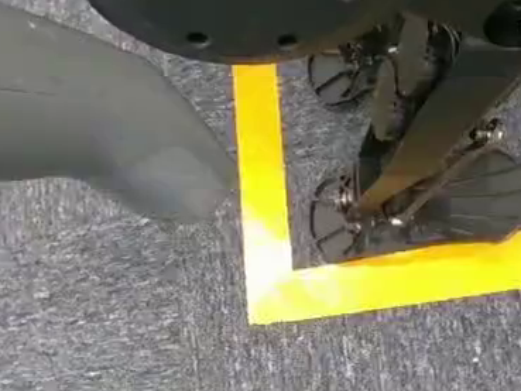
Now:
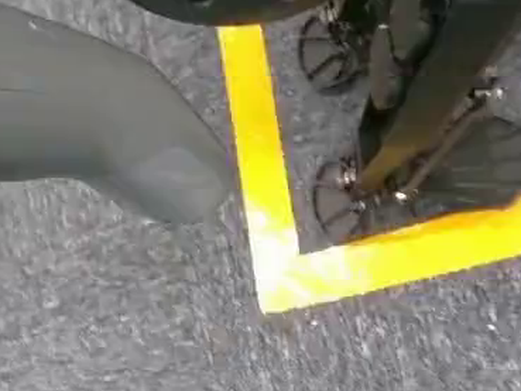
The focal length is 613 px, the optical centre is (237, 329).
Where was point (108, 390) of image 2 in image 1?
[90, 386]
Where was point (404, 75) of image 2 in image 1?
[406, 110]
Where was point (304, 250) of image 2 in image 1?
[296, 265]
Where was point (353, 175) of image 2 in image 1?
[351, 197]
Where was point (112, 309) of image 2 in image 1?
[101, 306]
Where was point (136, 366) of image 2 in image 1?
[120, 364]
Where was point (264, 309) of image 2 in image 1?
[252, 320]
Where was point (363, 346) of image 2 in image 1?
[347, 366]
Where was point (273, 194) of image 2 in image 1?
[270, 205]
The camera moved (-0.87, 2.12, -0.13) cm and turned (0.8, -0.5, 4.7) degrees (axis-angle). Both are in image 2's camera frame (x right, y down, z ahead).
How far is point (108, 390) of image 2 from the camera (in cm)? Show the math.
Same point in image 1: (90, 386)
Lens distortion: small
With the camera's turn undone = (90, 386) rotated by (-0.8, 0.5, -4.7) degrees = (101, 406)
Shift in y = 406 - 390 = 16 px
Pixels from centre = 406 - 329 = 77 px
Depth = (focal length * move down - pixels from centre * move ahead) / shift = (613 * 2.12 - 77 * (-0.13)) / 16 = (1299.56 - (-10.01)) / 16 = 1309.57 / 16 = 81.8 cm
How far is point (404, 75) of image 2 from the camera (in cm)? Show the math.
Same point in image 1: (406, 110)
Lens distortion: small
With the camera's turn undone = (406, 110) rotated by (-0.8, 0.5, -4.7) degrees = (393, 106)
Shift in y = 106 - 75 = 31 px
Pixels from centre = 106 - 329 = -223 px
Depth = (focal length * move down - pixels from centre * move ahead) / shift = (613 * 2.12 - (-223) * (-0.13)) / 31 = (1299.56 - 28.99) / 31 = 1270.57 / 31 = 41.0 cm
